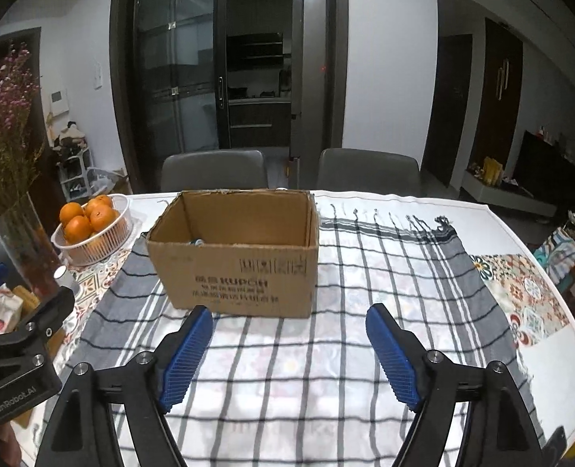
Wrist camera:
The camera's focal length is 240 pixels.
**Question:** depth from camera for the surface at (247, 216)
Roughly is fine. Tell me briefly.
**Answer:** The depth is 43 centimetres.

**Question:** How far is it from the surface at (447, 186) over to the surface at (247, 216)? Roughly is fine. Tell me briefly.
**Answer:** 310 centimetres

**Question:** what is distance of the surface at (164, 387) to the camera
Roughly is fine. Tell me briefly.
**Answer:** The depth is 6 centimetres.

**Question:** How long would a straight line from the surface at (164, 387) to the surface at (237, 40) be? Roughly is fine. Tell me briefly.
**Answer:** I'd say 374 centimetres.

**Question:** Guess how far the surface at (301, 434) is from the lens. Roughly is fine. Tell me briefly.
**Answer:** It's 22 centimetres away.

